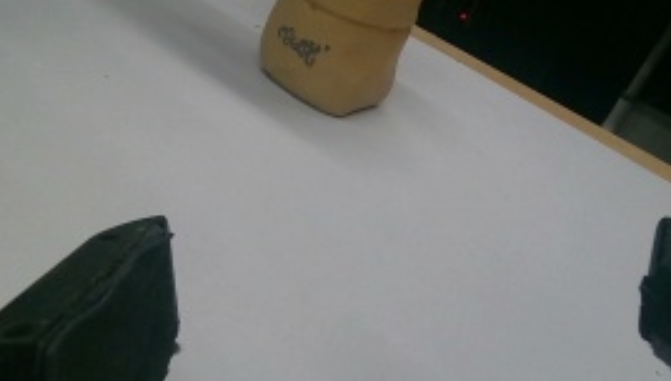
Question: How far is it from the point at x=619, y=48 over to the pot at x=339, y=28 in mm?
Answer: 1486

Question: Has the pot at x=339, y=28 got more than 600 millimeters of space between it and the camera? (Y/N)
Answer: N

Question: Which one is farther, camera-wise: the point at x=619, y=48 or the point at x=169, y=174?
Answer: point at x=619, y=48

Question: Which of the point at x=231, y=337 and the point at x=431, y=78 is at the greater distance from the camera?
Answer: point at x=431, y=78

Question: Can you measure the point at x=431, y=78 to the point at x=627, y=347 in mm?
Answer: 255

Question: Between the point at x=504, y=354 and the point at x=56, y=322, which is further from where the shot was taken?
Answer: point at x=504, y=354

